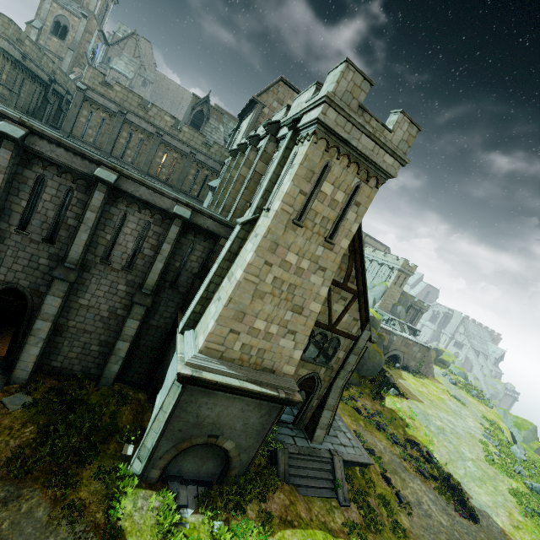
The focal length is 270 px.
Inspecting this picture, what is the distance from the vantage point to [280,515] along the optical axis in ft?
37.6

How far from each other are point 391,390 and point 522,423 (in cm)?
2841

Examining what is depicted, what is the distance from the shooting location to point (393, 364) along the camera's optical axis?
1641 inches

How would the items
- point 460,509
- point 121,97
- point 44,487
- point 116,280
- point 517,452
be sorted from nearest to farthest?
point 44,487 < point 116,280 < point 460,509 < point 121,97 < point 517,452

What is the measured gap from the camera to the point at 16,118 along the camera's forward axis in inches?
391

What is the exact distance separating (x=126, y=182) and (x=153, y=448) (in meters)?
10.6

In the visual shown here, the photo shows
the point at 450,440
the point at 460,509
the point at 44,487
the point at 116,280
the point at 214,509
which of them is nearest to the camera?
the point at 44,487

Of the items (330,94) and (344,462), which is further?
(344,462)

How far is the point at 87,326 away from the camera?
12.8 metres

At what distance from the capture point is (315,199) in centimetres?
1019

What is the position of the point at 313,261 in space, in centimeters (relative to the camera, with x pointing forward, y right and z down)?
(1084, 174, -36)

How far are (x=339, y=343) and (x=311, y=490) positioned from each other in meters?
7.46

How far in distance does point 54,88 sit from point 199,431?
3571 cm

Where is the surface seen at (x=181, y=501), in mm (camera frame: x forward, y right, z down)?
(10500, -3429, 9007)

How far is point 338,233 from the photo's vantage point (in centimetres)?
1089

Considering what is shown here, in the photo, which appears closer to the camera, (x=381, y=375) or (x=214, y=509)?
(x=214, y=509)

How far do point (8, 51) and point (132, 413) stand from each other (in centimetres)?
2758

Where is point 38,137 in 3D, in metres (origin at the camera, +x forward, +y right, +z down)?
(10.38, -8.90, -5.11)

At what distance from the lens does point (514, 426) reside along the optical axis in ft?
131

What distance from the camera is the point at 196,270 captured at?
1388 cm

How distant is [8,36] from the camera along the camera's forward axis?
64.3 ft

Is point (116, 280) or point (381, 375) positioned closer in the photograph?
point (116, 280)

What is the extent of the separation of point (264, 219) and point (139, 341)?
29.9ft
